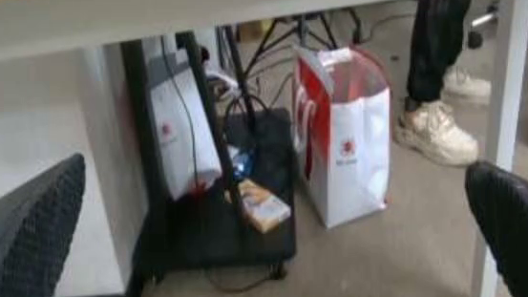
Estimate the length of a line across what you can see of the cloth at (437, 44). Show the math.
Real span ≈ 16.4 cm
Edges: (411, 40), (461, 49)
Span in the image = √((461 − 411)² + (49 − 40)²) = 51 px
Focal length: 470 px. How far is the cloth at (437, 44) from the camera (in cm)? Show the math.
Depth = focal length × real span ÷ span in the image = 470 × 16.4 ÷ 51 = 151.1 cm
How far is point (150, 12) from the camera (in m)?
0.266
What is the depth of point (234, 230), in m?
1.208
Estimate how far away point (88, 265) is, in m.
1.133
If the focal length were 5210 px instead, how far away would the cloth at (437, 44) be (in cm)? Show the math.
Depth = focal length × real span ÷ span in the image = 5210 × 16.4 ÷ 51 = 1675.4 cm
